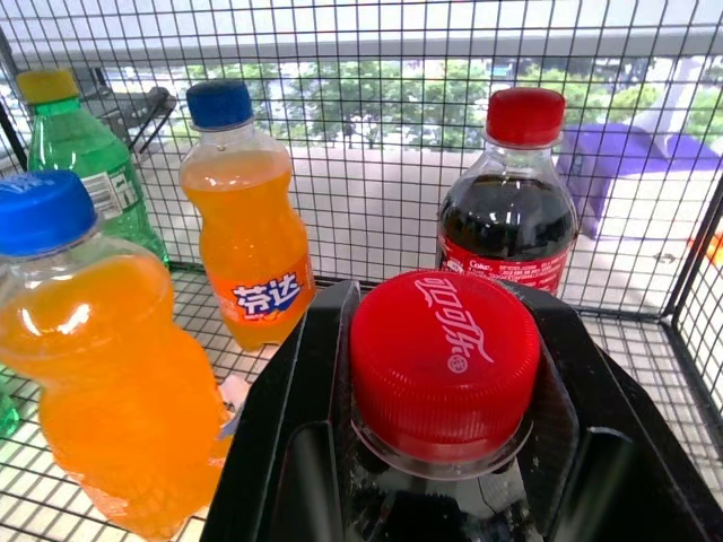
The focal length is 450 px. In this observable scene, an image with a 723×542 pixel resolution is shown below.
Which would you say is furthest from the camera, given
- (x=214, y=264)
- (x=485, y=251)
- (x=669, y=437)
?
(x=214, y=264)

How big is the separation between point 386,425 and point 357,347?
0.013 meters

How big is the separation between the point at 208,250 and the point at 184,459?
0.395 feet

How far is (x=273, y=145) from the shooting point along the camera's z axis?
0.269 m

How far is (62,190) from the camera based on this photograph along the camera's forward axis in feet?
0.438

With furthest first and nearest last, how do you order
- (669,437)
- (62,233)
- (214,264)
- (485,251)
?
(214,264) → (485,251) → (62,233) → (669,437)

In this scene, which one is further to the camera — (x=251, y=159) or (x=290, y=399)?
(x=251, y=159)

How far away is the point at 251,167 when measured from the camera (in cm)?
24.1

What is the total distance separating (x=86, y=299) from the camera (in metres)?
0.139

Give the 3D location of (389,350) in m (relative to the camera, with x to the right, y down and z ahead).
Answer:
(0.005, 0.012, 0.068)

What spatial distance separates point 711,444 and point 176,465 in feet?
0.857

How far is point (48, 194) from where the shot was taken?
0.426 ft

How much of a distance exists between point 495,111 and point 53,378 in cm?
19.4

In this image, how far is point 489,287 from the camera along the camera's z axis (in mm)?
78

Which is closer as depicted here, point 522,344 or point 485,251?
point 522,344

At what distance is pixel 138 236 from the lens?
344mm

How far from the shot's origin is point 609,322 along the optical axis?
0.992 ft

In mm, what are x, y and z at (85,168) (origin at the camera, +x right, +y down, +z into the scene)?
(-177, -65, 289)

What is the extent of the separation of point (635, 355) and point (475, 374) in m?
0.270

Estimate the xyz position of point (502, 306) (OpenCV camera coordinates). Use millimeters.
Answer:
(24, 6, 74)

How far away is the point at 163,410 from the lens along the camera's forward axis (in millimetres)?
171

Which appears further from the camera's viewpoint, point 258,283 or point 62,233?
point 258,283

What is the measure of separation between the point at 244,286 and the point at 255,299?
0.012 metres
